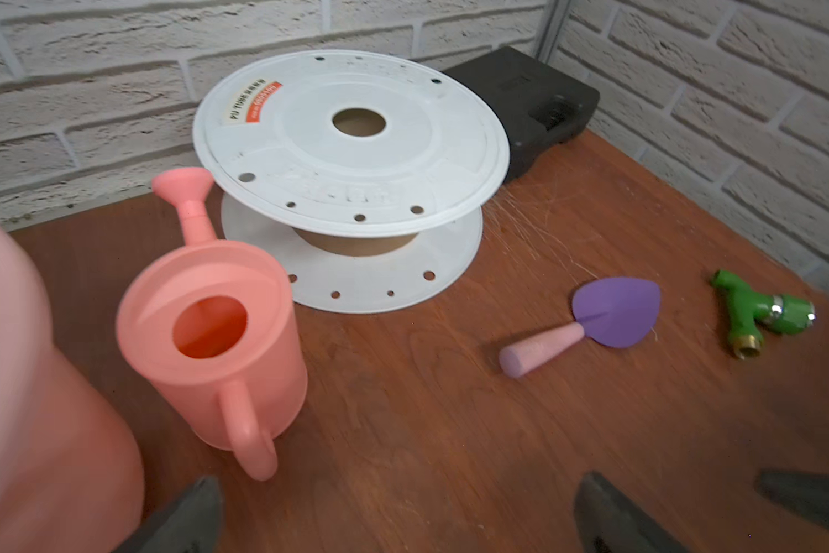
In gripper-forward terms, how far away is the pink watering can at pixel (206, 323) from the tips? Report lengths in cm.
I'd say 12.6 cm.
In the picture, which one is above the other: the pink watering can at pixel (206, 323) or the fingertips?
In the picture, the pink watering can at pixel (206, 323) is above the fingertips.
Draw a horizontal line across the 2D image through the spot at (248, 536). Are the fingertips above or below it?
The fingertips appear above the spot at (248, 536) in the 2D image.
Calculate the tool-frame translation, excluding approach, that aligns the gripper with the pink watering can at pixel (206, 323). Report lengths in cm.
Move the gripper 11.6 cm to the left and 3.6 cm down.
